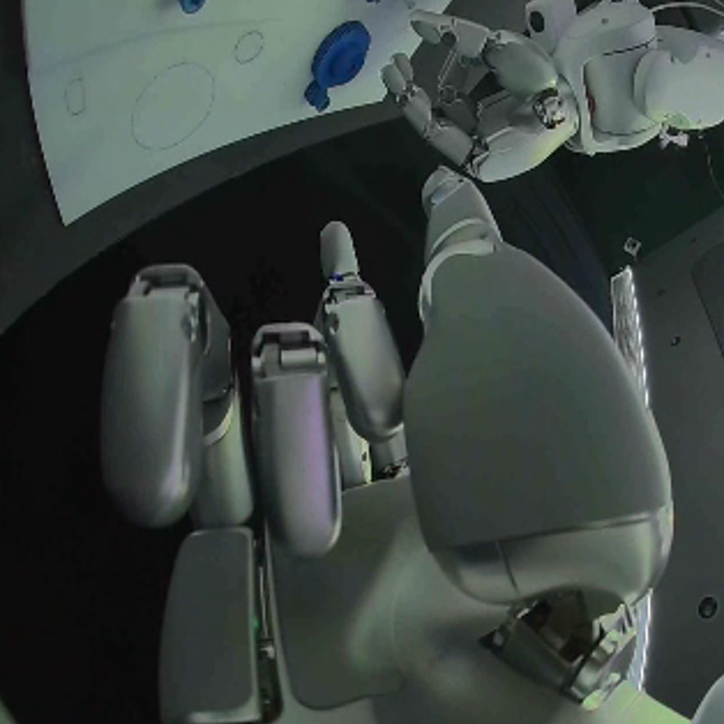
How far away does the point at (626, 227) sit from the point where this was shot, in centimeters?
The distance from the camera to the point at (626, 227) is 215.5cm.
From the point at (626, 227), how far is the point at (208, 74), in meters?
The distance separating the point at (626, 227) and the point at (208, 74) is roughly 3.417m.
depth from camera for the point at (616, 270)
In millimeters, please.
The depth of the point at (616, 270) is 2478mm.
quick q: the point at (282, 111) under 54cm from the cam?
Yes
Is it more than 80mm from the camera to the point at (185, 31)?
Yes
